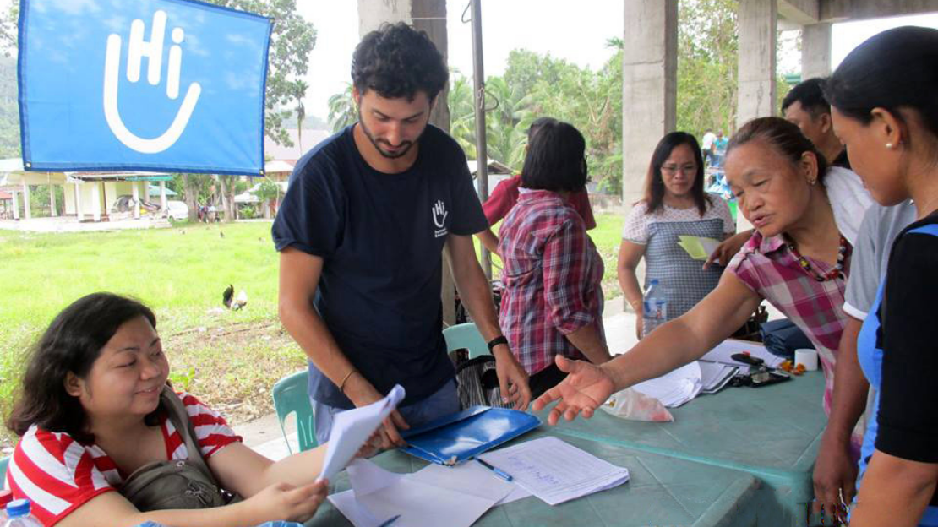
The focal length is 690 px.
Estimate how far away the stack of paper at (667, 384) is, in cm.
214.6
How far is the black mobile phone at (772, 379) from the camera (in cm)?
223.6
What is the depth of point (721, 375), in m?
2.264
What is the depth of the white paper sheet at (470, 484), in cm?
149.5
